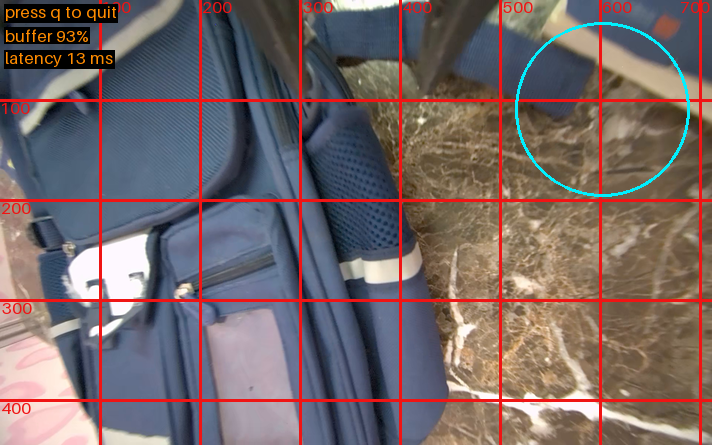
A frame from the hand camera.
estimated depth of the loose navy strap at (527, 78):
11.9cm.
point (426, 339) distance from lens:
12.8cm.
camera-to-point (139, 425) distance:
19.8cm.
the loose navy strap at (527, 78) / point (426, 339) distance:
13.0cm.
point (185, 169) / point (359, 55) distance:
12.8cm.
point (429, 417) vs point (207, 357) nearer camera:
Point (429, 417).
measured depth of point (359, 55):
15.2cm.
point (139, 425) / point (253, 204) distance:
20.7cm.
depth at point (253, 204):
14.1cm.
